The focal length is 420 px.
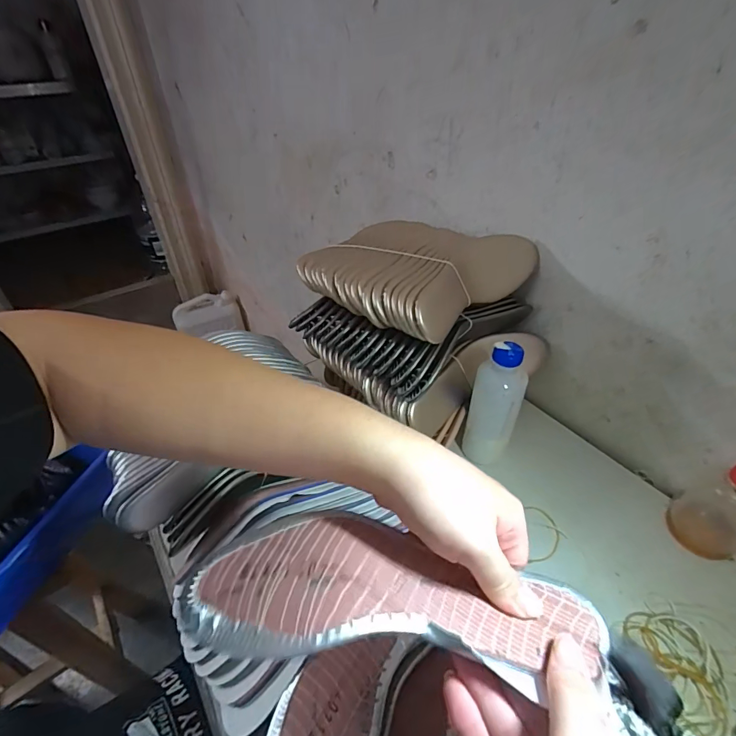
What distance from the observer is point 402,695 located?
32.9cm

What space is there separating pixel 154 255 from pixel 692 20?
2163 millimetres

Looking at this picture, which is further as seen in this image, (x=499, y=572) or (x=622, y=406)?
(x=622, y=406)

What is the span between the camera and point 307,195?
1.086 meters

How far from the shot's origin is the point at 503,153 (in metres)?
0.497

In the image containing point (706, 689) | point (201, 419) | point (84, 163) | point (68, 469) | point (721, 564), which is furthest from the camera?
point (84, 163)

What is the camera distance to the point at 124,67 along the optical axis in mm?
1632

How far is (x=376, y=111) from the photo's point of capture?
2.279ft

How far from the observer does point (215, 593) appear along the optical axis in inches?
9.38

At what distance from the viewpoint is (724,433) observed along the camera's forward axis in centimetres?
42.5

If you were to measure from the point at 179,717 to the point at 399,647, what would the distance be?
0.756 feet

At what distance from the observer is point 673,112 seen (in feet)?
1.158

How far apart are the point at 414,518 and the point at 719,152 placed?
381 mm

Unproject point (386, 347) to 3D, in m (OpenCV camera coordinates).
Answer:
(0.020, -0.022, 0.455)

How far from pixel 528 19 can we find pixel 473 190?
0.598 feet

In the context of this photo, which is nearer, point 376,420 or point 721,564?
point 376,420

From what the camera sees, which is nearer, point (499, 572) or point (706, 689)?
point (499, 572)

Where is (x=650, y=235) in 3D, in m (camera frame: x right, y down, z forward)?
(0.276, -0.130, 0.408)

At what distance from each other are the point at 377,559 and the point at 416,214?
57.7cm

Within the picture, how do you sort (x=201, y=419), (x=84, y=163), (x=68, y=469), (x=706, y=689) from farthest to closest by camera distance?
(x=84, y=163) > (x=68, y=469) > (x=706, y=689) > (x=201, y=419)

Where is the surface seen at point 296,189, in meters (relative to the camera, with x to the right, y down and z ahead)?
(-0.192, -0.483, 1.122)

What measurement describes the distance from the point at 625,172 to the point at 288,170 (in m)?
0.875

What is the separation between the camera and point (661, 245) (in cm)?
40.2
